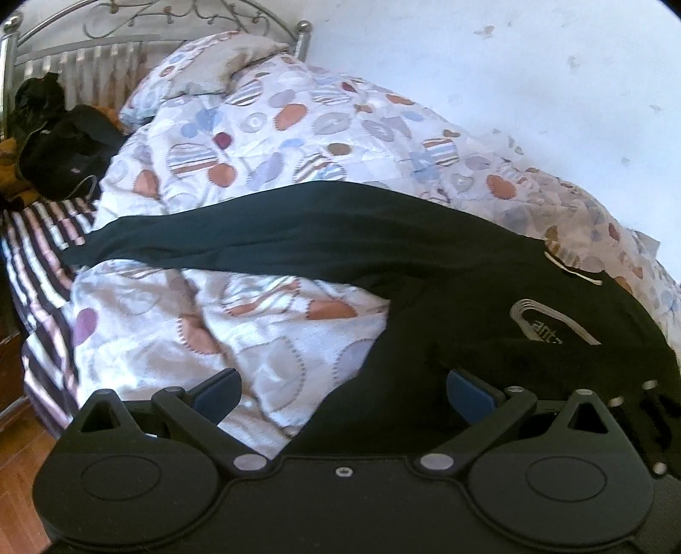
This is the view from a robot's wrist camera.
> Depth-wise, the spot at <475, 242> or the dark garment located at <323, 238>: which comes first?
dark garment located at <323, 238>
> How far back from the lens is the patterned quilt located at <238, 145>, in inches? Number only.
18.8
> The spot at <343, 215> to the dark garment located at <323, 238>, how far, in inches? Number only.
1.6
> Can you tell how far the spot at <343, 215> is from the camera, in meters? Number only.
0.368
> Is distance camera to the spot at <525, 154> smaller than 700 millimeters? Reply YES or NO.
NO
